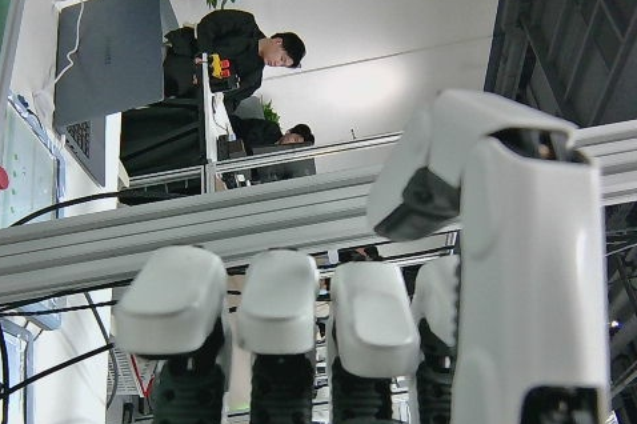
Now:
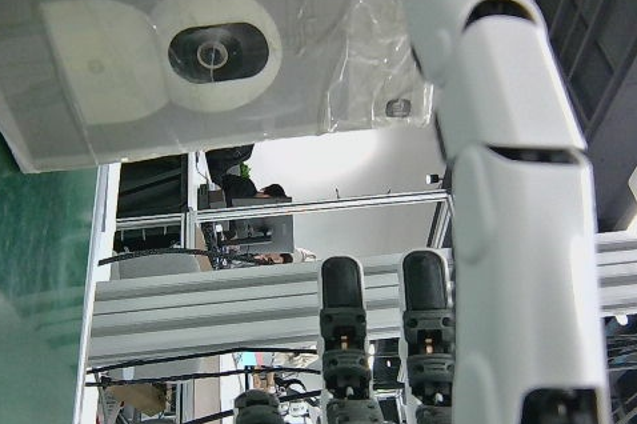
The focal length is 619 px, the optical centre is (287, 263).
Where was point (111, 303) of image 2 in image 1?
[41, 240]
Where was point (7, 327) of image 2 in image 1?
out of view
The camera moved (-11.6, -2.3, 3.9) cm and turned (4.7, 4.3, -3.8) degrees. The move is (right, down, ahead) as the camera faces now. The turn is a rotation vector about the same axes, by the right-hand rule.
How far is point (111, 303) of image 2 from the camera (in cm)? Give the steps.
In image 1: (41, 240)
Lens distortion: small
With the camera's turn undone = (41, 240) rotated by (-4.7, -4.3, 3.8) degrees = (-14, 272)
Shift in x = -14 - 111 = -125 px
Pixels from centre = -14 - 287 = -301 px
Depth = (focal length × move right - pixels from centre × move ahead) / shift = (619 × (-11.6) - (-301) × 3.9) / (-125) = (-7180.4 - (-1173.9)) / (-125) = -6006.5 / (-125) = 48.1 cm
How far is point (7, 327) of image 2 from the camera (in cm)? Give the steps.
In image 1: out of view, so can't triangulate
Estimated depth ≈ 21.8 cm
